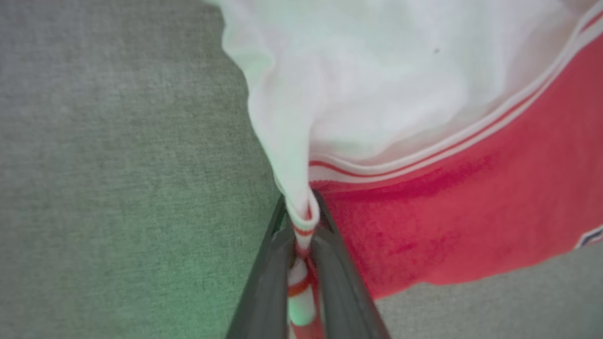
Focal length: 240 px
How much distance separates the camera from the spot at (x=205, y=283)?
~11.1 cm.
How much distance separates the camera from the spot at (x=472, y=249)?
~10.9 cm.
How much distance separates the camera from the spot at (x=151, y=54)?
~9.6 cm.
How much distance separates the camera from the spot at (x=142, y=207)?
~10.3 cm.
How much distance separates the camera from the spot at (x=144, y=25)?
~9.5 cm.
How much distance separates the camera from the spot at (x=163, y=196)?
~10.3 cm.
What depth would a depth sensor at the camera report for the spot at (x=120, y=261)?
~10.5 cm.
